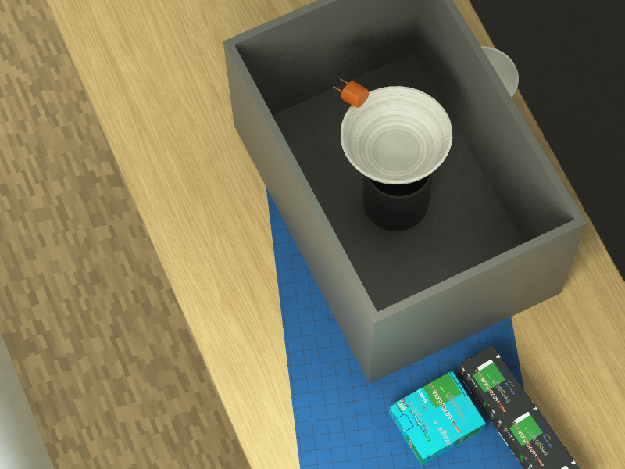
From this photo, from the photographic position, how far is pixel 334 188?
205.0cm

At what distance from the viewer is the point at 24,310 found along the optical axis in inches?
115.65

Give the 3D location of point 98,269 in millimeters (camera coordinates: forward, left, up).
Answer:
(2966, 386, -63)

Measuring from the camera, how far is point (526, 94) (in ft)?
9.675

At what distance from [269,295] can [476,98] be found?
1.129ft

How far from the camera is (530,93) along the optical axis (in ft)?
9.606

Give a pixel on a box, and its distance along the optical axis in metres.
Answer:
(437, 417), 1.908 metres

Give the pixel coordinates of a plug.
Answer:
[353,93]

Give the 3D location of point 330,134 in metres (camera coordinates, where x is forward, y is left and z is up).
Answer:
(2.078, -0.022, 0.127)

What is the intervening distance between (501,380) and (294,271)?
11.36 inches

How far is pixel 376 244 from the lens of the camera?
79.56 inches

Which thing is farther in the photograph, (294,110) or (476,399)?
(294,110)

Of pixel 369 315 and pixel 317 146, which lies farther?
pixel 317 146

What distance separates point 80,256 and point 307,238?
1.129 metres

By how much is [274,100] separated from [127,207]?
39.56 inches

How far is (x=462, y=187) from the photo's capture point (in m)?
2.048

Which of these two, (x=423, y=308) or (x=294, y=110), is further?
(x=294, y=110)

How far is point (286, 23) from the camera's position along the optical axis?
1.897 meters

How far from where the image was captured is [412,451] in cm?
192.4
